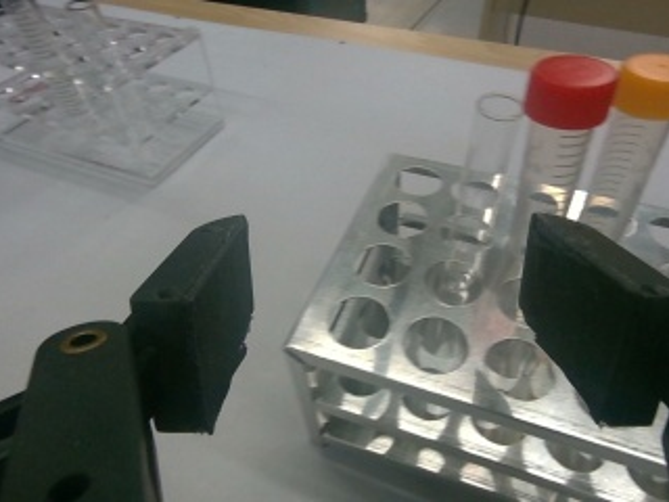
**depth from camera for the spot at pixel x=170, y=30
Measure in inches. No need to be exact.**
12 in.

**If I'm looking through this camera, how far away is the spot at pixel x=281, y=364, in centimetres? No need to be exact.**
21 cm.

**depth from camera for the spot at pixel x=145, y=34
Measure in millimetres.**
299 mm.

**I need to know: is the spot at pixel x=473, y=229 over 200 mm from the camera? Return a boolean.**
False

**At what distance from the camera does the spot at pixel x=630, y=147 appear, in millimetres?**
132 mm.

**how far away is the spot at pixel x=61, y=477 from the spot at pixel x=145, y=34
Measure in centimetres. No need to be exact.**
31 cm.

